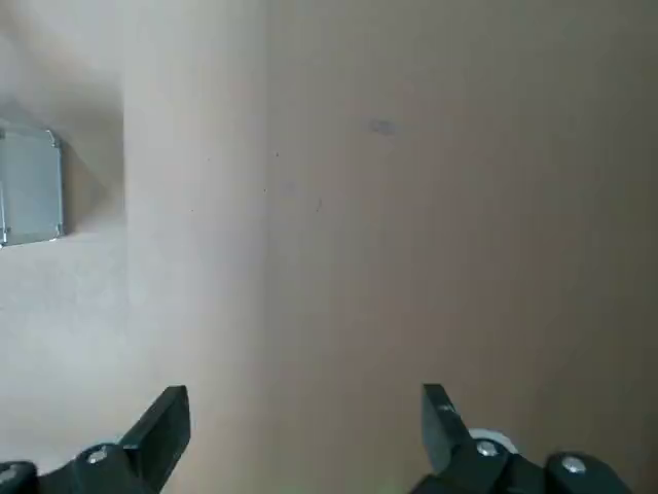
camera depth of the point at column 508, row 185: 0.602 m
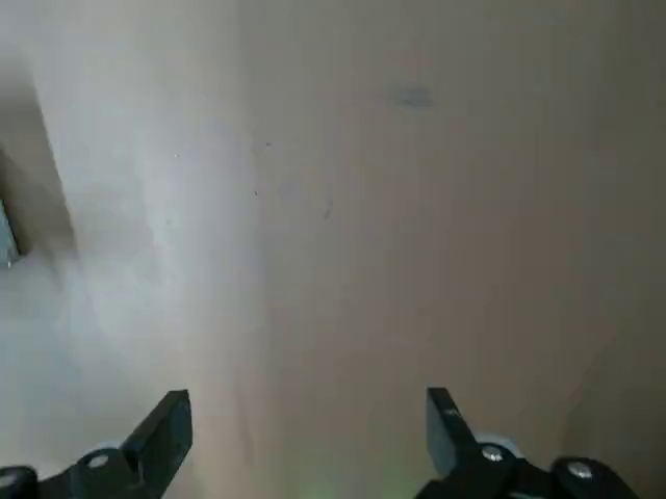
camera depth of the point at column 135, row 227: 0.486 m
